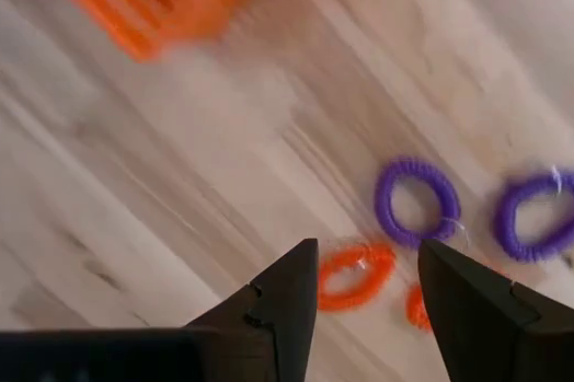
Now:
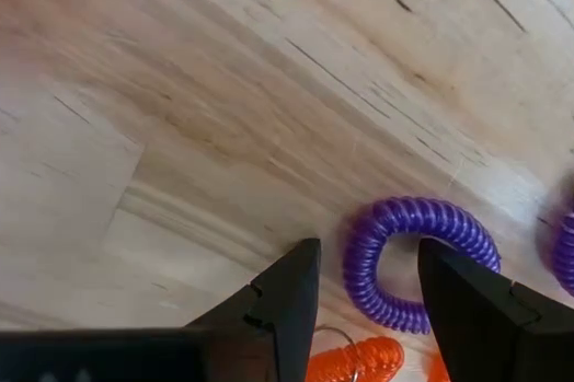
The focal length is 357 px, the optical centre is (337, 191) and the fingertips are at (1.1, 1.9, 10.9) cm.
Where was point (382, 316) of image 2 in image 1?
[393, 233]
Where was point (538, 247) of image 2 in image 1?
[486, 215]
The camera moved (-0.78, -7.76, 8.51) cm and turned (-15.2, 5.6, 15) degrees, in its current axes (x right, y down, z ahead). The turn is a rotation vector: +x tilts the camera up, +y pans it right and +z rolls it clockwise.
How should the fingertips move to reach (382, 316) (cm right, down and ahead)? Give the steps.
Same point in image 1: (393, 233)
Lens distortion: small
With the camera's turn undone = (393, 233) rotated by (15.2, -5.6, -15) degrees = (355, 127)
Shift in y = 127 - 316 = -189 px
Pixels from centre = 127 - 191 = -64 px
Depth = (focal length * move down - pixels from centre * move ahead) / shift = (357 * (-7.76) - (-64) * 8.51) / (-189) = (-2770.32 - (-544.64)) / (-189) = -2225.68 / (-189) = 11.8 cm
Right of the camera = (x - centre x) * depth / focal length = (382 - 337) * 11.8 / 357 = 1.5 cm
Down from the camera = (y - centre y) * depth / focal length = (316 - 191) * 11.8 / 357 = 4.1 cm
Offset = (right, down, depth) - fingertips = (1.5, 4.1, 11.8) - (1.1, 1.9, 10.9) = (0.4, 2.2, 0.9) cm
Is that point where the fingertips would close? no
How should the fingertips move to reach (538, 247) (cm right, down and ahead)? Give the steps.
Same point in image 1: (486, 215)
Lens distortion: small
With the camera's turn undone = (486, 215) rotated by (15.2, -5.6, -15) degrees = (439, 86)
Shift in y = 86 - 247 = -161 px
Pixels from centre = 86 - 191 = -105 px
Depth = (focal length * move down - pixels from centre * move ahead) / shift = (357 * (-7.76) - (-105) * 8.51) / (-161) = (-2770.32 - (-893.55)) / (-161) = -1876.77 / (-161) = 11.7 cm
Right of the camera = (x - centre x) * depth / focal length = (538 - 337) * 11.7 / 357 = 6.6 cm
Down from the camera = (y - centre y) * depth / focal length = (247 - 191) * 11.7 / 357 = 1.8 cm
Offset = (right, down, depth) - fingertips = (6.6, 1.8, 11.7) - (1.1, 1.9, 10.9) = (5.5, -0.1, 0.8) cm
Is that point where the fingertips would close? no
